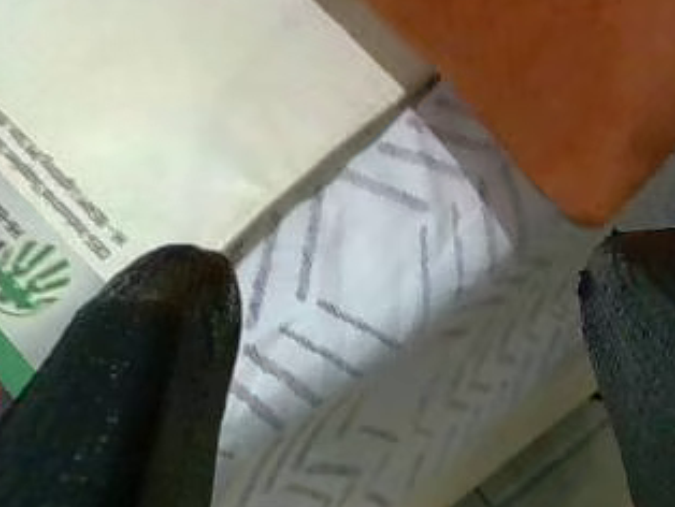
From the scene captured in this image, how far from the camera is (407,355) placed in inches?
12.53

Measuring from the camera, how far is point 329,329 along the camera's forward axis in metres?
0.28

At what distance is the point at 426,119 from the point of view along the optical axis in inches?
11.90

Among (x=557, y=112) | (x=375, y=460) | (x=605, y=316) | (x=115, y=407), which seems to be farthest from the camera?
(x=375, y=460)

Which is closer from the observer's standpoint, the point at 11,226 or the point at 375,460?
the point at 11,226

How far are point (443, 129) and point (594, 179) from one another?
0.244 ft

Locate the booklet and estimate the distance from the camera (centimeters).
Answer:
(26, 226), 27.6 centimeters

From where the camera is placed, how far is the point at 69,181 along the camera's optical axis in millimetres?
283

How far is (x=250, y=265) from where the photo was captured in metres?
0.28

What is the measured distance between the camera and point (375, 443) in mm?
352

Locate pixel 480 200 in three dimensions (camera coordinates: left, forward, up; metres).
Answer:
(-0.049, 0.298, 0.018)

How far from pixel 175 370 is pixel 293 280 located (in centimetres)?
20.9

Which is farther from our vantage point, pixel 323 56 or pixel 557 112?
pixel 323 56

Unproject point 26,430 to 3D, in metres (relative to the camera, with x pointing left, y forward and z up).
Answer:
(0.023, 0.066, -0.013)

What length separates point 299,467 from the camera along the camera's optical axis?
1.078 feet

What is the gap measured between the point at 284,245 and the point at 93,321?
0.682 feet

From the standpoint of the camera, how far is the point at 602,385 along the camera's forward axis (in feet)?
0.33

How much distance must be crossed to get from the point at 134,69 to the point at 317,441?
14.9cm
